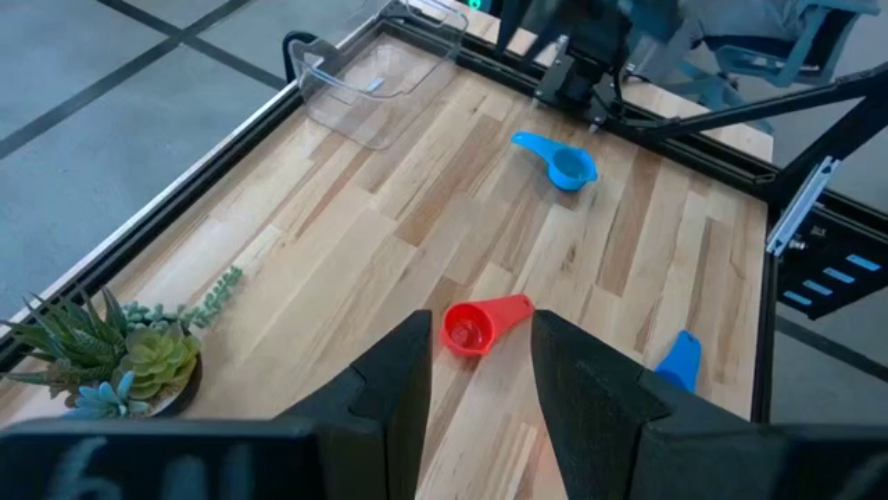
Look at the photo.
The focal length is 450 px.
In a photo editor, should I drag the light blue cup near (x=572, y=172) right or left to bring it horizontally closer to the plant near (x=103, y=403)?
Left
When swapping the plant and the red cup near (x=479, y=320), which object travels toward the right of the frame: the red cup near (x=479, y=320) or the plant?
The plant
